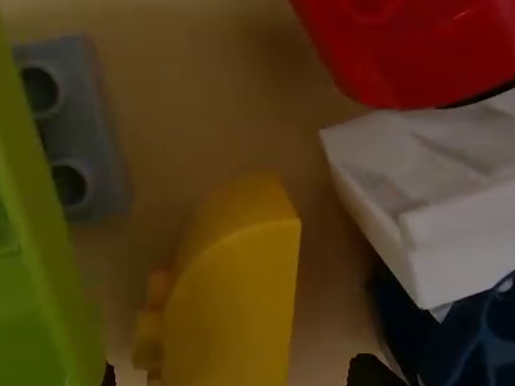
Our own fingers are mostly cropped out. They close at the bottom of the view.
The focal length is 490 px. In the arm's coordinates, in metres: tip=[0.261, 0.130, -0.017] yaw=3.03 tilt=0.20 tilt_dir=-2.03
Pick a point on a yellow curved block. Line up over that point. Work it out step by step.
Yellow curved block: at (234, 342)
Going straight down, the gripper lands at: (233, 385)
Gap right in the picture ≈ -0.001 m
Gap up in the picture ≈ 0.017 m
Picture right, in the arm's axes = (cos(yaw), sin(yaw)) = (cos(3.03), sin(3.03)) = (-0.994, 0.111)
Picture up, in the arm's axes = (-sin(yaw), cos(yaw)) = (-0.111, -0.994)
Move = gap right × picture right + gap up × picture up = -0.001 × (-0.994, 0.111) + 0.017 × (-0.111, -0.994) = (-0.001, -0.017) m
New position = tip + move = (0.261, 0.130) + (-0.001, -0.017) = (0.260, 0.113) m
Length of the move = √((-0.001)² + (-0.017)²) = 0.017 m
Lined up before the move (within 0.02 m)? 0.017 < 0.02, so yes
